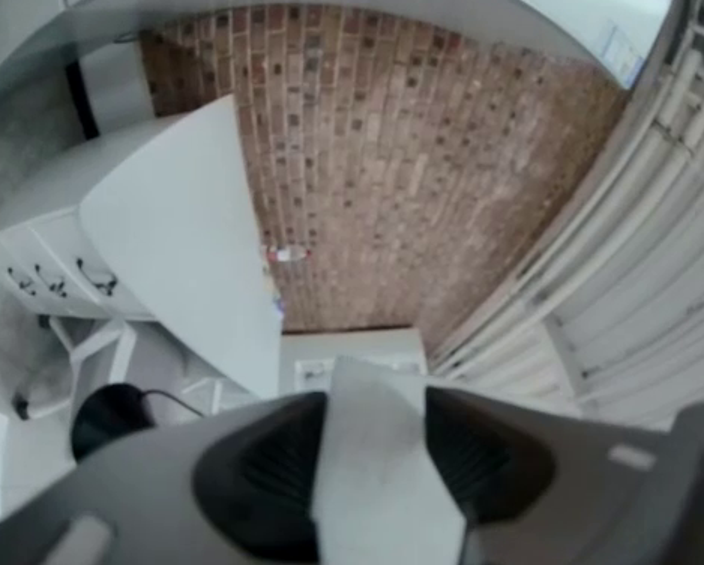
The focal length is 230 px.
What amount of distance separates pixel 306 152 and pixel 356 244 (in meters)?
0.55

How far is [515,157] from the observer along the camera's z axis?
81.6 centimetres

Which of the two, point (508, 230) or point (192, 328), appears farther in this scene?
point (508, 230)

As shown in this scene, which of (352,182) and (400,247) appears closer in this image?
(352,182)

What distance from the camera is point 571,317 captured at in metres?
1.28

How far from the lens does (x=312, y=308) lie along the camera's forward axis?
1735mm

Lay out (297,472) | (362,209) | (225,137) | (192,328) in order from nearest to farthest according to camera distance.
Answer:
1. (297,472)
2. (192,328)
3. (225,137)
4. (362,209)

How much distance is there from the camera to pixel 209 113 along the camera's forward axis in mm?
425

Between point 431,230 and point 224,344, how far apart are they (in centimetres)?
109.6

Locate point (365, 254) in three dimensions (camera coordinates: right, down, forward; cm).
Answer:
(7.8, -16.2, 130.4)

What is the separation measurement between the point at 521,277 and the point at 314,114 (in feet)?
5.61

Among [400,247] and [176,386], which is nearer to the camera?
[176,386]

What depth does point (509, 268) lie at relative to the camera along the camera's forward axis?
151.4 centimetres

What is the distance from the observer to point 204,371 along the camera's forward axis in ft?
2.78

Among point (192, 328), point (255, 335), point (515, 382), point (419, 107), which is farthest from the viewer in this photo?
point (515, 382)

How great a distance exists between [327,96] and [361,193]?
42.3cm

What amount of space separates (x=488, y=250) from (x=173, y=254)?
1.57m

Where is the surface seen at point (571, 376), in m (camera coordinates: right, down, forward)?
(1.497, 0.667, 1.090)

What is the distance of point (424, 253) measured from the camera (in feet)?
4.34

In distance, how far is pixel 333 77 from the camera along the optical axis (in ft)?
1.97

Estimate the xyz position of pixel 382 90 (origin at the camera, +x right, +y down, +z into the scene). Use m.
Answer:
(0.092, -0.668, 0.641)

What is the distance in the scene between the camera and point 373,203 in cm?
103.0

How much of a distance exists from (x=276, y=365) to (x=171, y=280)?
36.39 inches
